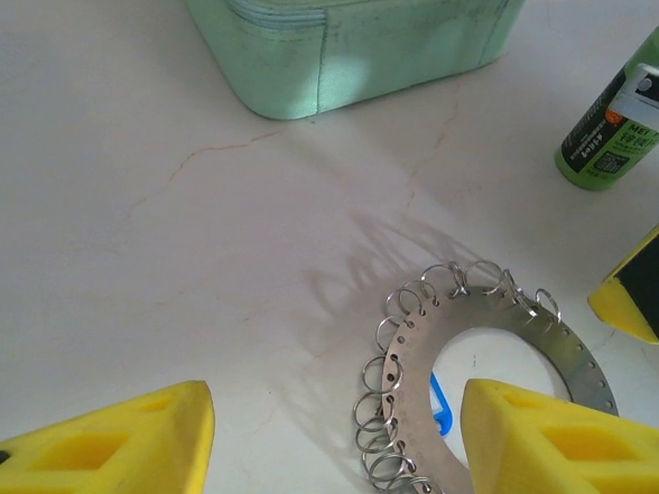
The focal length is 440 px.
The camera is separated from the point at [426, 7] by 29.4 centimetres.
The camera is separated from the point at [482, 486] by 8.4 centimetres.
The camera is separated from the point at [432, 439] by 23.3 centimetres.
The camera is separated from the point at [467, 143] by 34.1 centimetres.
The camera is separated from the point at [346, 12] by 27.1 centimetres.
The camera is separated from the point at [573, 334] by 26.9 centimetres.
